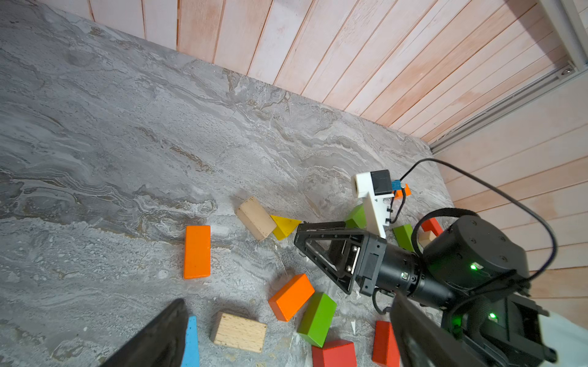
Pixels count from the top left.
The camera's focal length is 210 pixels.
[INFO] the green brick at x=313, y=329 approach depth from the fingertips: 107 mm
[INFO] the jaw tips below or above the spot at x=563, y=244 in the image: below
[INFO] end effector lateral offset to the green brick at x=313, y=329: 34 mm right
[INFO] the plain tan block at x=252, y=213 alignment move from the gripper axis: 54 mm left; 81 mm down
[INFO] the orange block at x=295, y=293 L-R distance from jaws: 9 mm right
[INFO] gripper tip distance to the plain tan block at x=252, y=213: 216 mm
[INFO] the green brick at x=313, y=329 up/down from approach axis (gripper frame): 201 mm down
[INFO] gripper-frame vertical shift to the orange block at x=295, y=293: 166 mm down
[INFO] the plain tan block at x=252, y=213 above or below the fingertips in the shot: above
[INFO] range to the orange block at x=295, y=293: 288 mm
